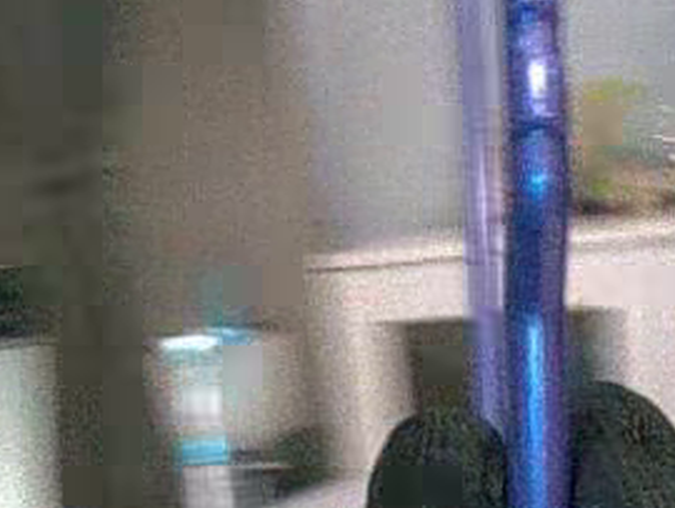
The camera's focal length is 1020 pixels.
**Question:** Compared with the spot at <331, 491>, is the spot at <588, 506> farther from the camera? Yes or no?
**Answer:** no

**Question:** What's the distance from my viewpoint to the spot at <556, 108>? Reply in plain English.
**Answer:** 9.2 cm, roughly.

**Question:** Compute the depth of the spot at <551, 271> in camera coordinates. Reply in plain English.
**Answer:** Looks like 9.1 cm.

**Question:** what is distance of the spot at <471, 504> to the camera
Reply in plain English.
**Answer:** Close to 7.3 cm.

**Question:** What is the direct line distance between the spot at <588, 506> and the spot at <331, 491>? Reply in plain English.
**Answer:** Approximately 79.5 cm.

